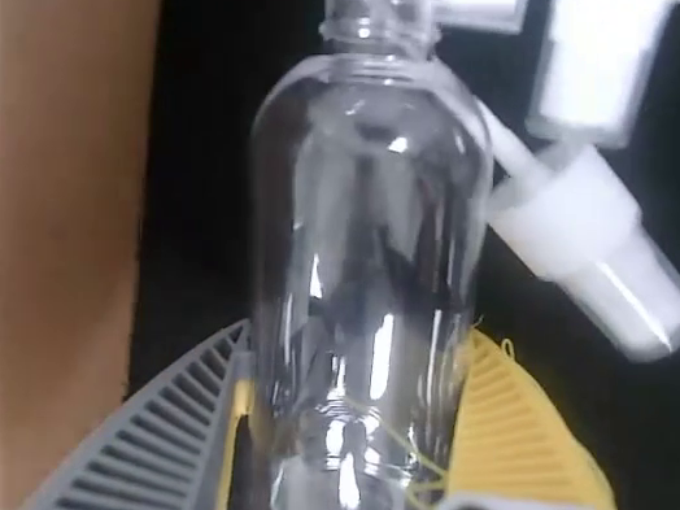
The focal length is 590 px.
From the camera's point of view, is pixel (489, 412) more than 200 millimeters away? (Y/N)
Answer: N
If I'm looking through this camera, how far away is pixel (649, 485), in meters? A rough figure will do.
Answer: 0.15 meters
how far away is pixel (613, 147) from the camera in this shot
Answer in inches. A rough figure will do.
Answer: 5 inches
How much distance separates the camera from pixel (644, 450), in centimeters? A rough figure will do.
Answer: 15 centimeters
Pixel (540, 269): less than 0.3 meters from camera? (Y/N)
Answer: Y
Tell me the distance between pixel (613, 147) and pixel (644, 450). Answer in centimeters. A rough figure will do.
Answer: 8 centimeters
